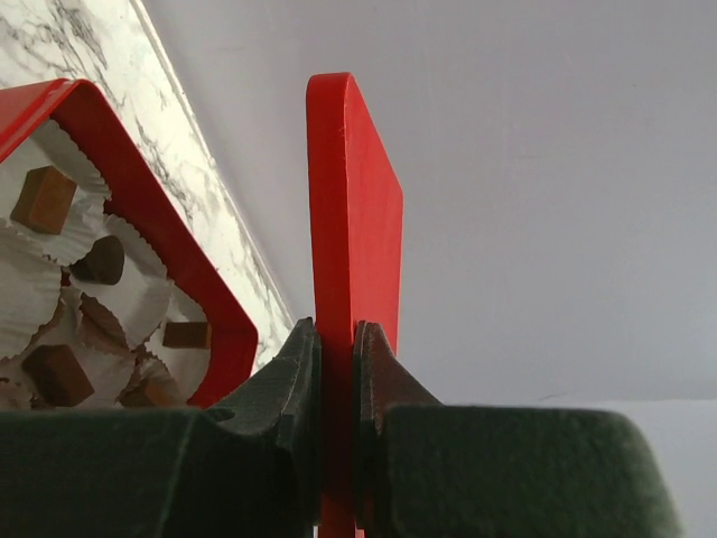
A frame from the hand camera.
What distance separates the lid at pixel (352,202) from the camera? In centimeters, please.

13.1 cm

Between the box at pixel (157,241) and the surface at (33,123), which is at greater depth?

the box at pixel (157,241)

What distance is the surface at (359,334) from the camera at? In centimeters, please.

12.4 cm

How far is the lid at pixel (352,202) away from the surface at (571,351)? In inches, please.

25.1 in

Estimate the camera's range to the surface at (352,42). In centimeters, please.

37.9 cm

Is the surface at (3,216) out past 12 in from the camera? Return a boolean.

false

